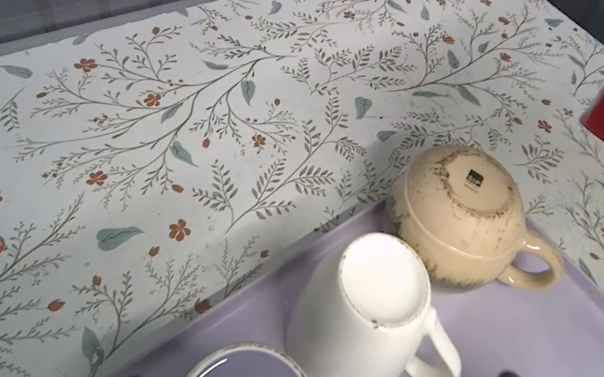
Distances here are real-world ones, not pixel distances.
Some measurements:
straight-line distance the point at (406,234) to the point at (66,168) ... 27.6 cm
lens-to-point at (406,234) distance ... 33.5 cm
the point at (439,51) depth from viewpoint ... 54.0 cm
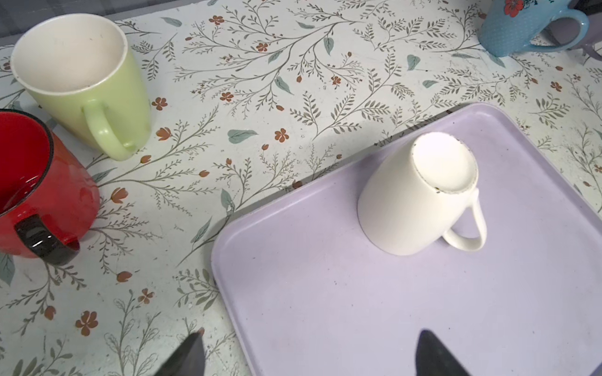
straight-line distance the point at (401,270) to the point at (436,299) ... 3.9 cm
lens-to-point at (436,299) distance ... 29.5 cm
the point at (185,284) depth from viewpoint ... 28.5 cm
